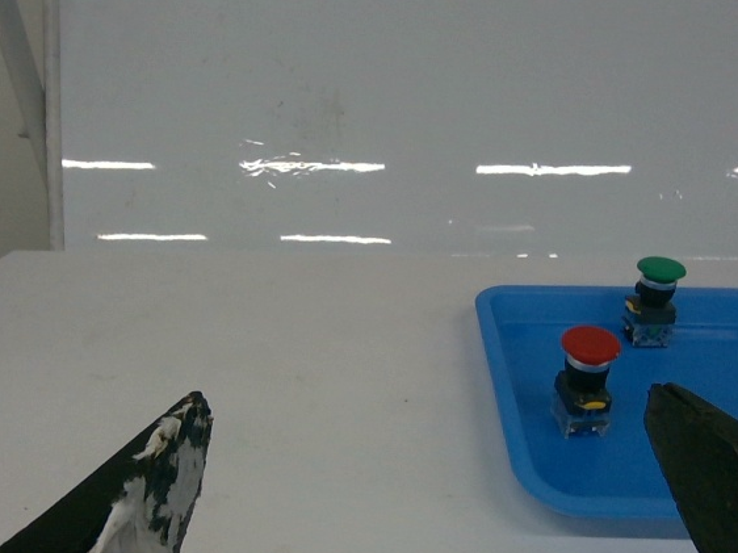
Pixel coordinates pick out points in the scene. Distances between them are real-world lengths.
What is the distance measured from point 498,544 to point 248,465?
0.574 ft

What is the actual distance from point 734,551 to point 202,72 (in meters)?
0.701

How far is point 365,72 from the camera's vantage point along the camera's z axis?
0.644m

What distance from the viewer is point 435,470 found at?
356 mm

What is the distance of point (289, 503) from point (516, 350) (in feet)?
0.789

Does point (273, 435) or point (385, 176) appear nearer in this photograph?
point (273, 435)

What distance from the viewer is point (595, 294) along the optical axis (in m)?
0.494

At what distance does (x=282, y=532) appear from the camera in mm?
321

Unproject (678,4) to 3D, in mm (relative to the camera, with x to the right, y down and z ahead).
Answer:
(363, -320, 609)

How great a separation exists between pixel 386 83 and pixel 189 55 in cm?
24.4

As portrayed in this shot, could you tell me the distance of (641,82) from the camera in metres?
0.626

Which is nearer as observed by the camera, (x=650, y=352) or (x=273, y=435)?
(x=273, y=435)

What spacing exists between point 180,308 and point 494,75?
45.0 centimetres

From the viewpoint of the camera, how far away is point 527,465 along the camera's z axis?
12.37 inches

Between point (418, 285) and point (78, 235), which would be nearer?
point (418, 285)

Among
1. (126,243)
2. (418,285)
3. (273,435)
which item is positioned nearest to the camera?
(273,435)

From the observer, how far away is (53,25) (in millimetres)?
656

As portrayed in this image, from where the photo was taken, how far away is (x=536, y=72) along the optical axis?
0.629 meters

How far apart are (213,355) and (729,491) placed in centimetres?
45.3

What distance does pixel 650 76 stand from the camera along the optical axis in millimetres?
624

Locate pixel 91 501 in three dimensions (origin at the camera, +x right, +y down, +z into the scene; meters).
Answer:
(-0.037, 0.030, 0.070)

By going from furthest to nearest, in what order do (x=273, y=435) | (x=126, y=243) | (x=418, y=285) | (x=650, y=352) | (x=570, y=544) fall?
(x=126, y=243)
(x=418, y=285)
(x=650, y=352)
(x=273, y=435)
(x=570, y=544)

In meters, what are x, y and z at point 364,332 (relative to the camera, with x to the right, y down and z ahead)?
(-0.004, 0.055, 0.508)
